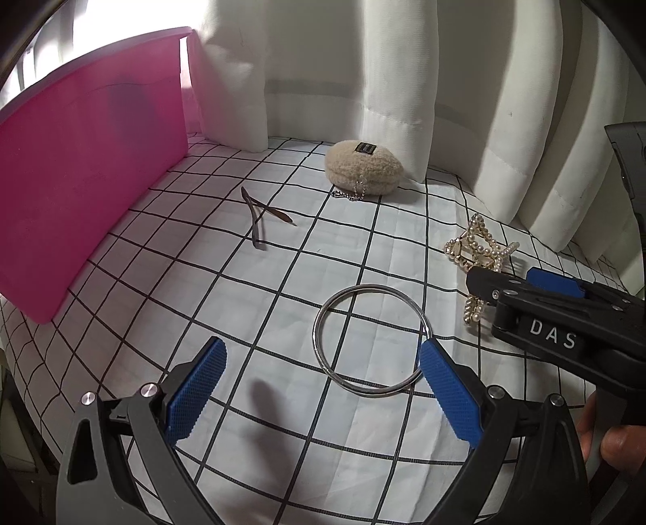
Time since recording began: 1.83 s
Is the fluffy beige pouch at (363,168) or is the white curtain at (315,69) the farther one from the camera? Looks like the white curtain.
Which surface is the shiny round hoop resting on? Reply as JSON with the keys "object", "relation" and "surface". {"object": "metal ring", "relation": "on", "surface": "white checked cloth"}
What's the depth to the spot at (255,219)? 7.8 inches or so.
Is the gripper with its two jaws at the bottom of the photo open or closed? It is open.
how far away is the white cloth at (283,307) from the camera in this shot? I'd say 5.9 inches.
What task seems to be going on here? Someone seems to be using hand-held grippers to handle small items on a checked cloth.
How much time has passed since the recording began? 1.83 s have passed since the recording began.
